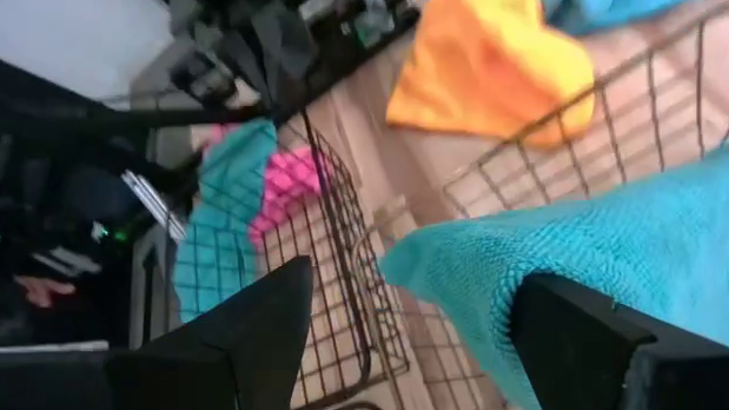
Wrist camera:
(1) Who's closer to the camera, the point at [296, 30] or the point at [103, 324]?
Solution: The point at [296, 30].
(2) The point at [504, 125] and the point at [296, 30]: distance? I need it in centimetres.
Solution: 22.3 centimeters.
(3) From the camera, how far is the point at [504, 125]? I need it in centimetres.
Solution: 39.0 centimeters.
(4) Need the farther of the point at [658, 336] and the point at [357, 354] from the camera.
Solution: The point at [357, 354].
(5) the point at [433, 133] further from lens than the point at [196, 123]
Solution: No.
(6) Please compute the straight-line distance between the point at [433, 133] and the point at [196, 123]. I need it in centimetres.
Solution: 35.7 centimeters.
